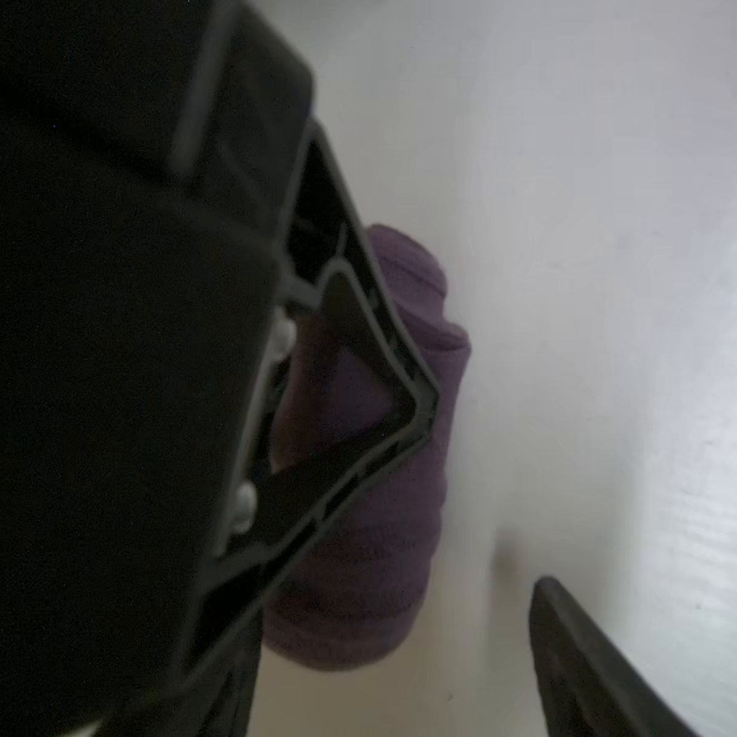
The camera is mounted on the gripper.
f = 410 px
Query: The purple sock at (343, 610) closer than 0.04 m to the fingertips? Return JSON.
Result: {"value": true}
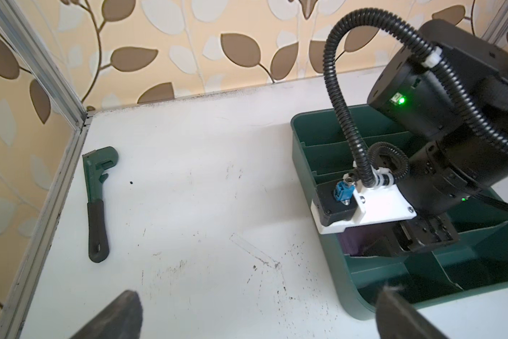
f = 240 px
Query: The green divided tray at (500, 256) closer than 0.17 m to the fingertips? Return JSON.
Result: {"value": false}
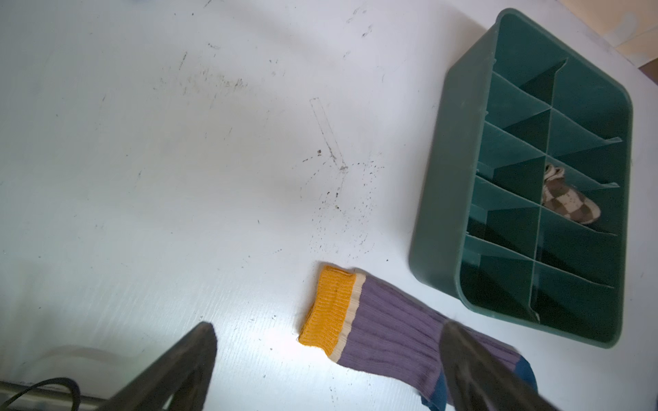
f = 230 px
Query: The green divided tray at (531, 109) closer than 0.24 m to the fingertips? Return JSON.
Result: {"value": false}
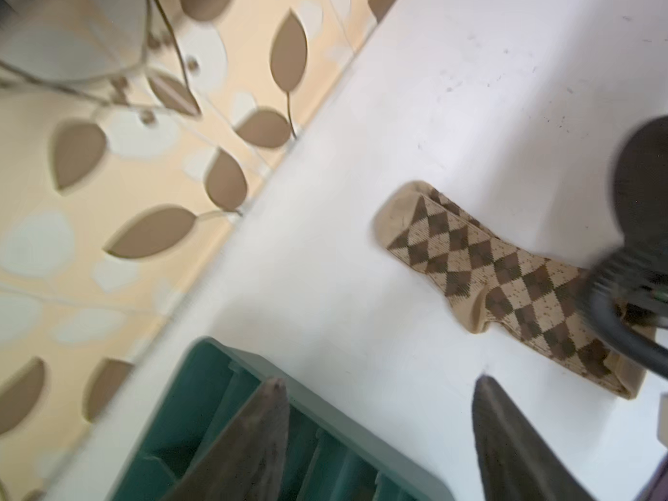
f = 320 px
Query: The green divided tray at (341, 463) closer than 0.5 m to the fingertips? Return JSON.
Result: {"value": true}
